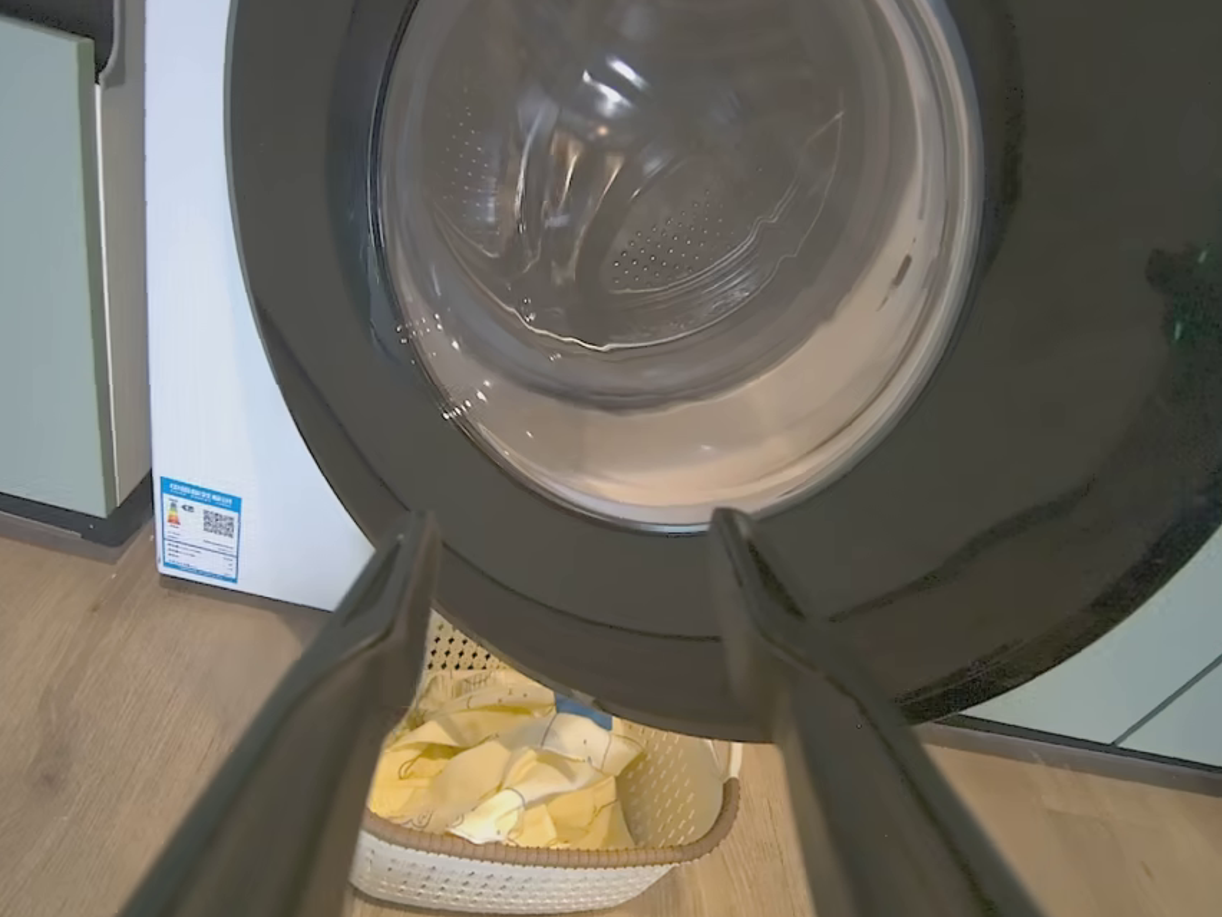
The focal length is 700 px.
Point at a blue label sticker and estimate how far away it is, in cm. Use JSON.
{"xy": [200, 530], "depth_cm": 60.3}
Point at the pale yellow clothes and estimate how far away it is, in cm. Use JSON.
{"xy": [507, 788], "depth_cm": 43.3}
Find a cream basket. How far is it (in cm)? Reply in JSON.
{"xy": [532, 873], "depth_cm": 44.0}
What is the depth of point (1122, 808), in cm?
80.3
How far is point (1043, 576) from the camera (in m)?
0.245
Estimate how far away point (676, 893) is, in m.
0.569
